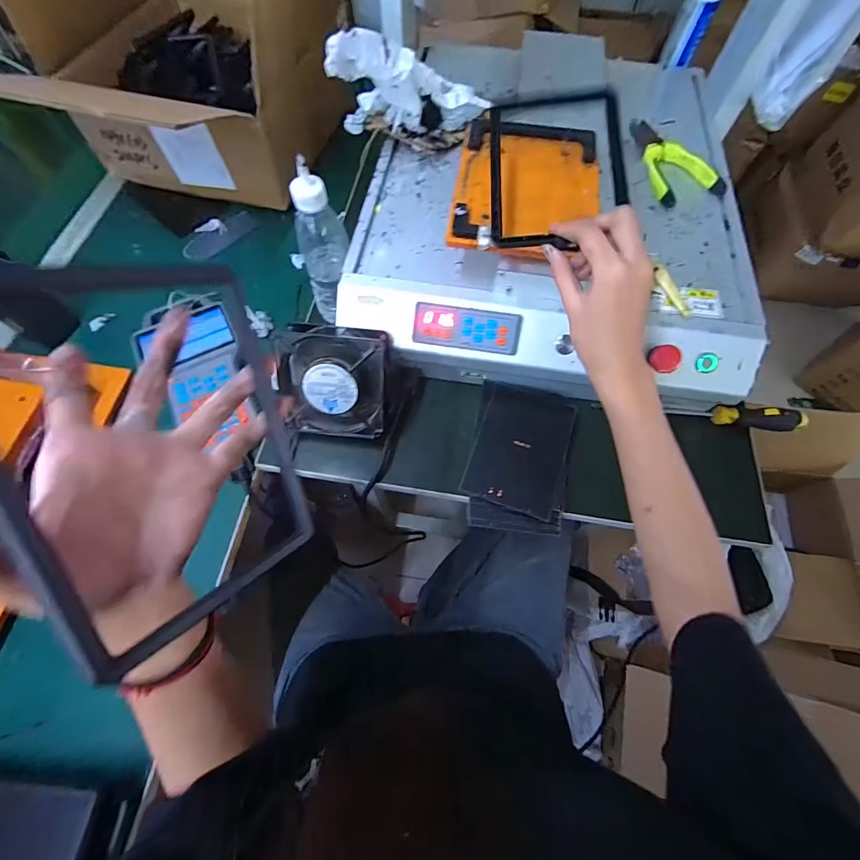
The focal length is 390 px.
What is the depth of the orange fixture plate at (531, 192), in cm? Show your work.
Edge pixels: (454, 186), (600, 185)
Physical size ≈ 16.0 cm
Size in the image = √((600 - 454)² + (186 - 185)²) = 146 px
Depth = focal length × physical size / size in the image = 390 × 16.0 / 146 = 42.7 cm
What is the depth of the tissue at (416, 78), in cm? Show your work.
Edge pixels: (325, 43), (490, 105)
Physical size ≈ 21.1 cm
Size in the image = √((490 - 325)² + (105 - 43)²) = 176 px
Depth = focal length × physical size / size in the image = 390 × 21.1 / 176 = 46.8 cm
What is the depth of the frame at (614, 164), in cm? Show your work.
Edge pixels: (563, 92), (563, 251)
Physical size ≈ 14.5 cm
Size in the image = 251 - 92 = 159 px
Depth = focal length × physical size / size in the image = 390 × 14.5 / 159 = 35.6 cm
